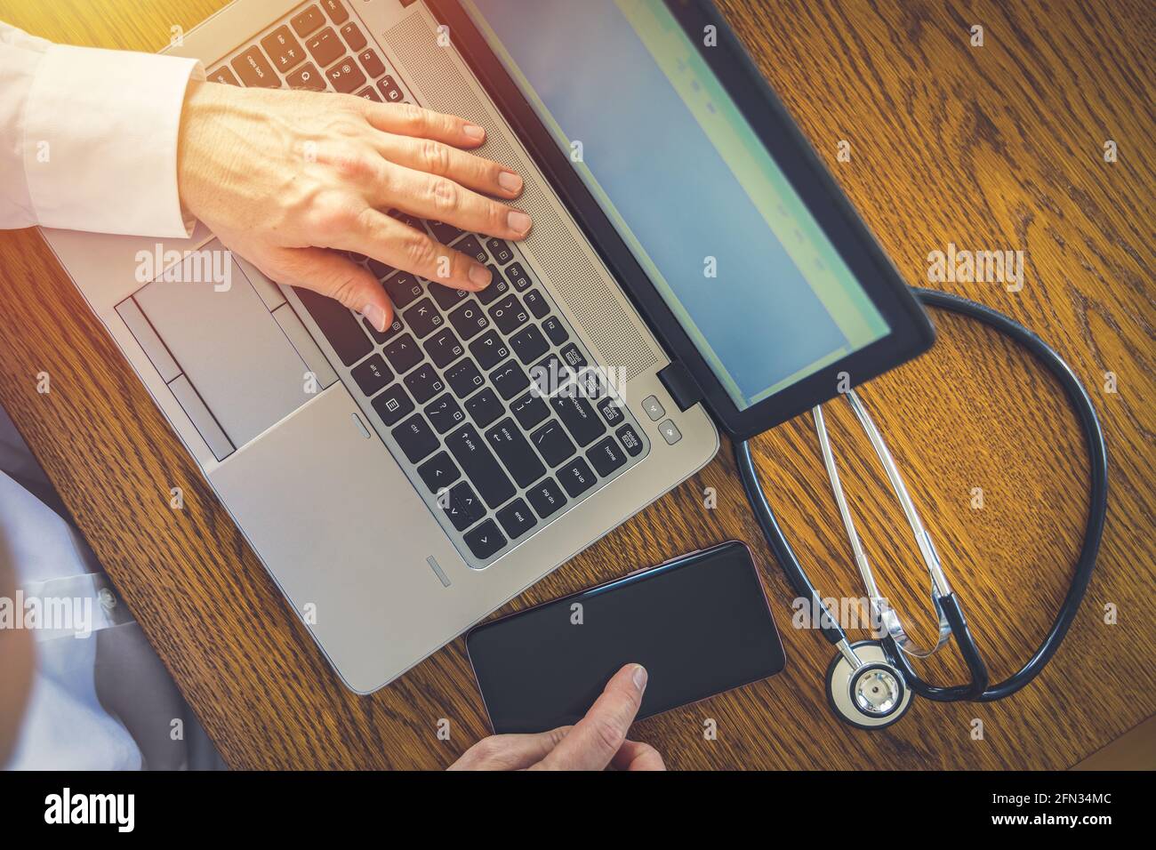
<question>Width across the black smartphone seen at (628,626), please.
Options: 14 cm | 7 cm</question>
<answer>7 cm</answer>
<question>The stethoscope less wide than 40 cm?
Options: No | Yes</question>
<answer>Yes</answer>
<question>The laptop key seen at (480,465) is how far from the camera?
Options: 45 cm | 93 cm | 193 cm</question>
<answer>45 cm</answer>
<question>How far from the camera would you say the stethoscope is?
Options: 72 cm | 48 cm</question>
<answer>48 cm</answer>
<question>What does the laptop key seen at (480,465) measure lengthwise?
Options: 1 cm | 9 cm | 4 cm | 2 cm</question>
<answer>4 cm</answer>
